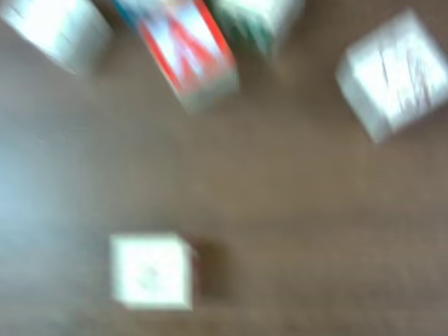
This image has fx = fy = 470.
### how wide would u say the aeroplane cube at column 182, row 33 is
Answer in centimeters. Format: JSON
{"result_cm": 2.9}

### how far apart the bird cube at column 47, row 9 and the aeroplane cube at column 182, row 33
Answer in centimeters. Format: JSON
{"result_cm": 6.5}

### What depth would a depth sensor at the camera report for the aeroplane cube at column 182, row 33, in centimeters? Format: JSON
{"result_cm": 19.9}

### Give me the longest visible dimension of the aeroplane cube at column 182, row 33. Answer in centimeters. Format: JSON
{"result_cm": 4.7}

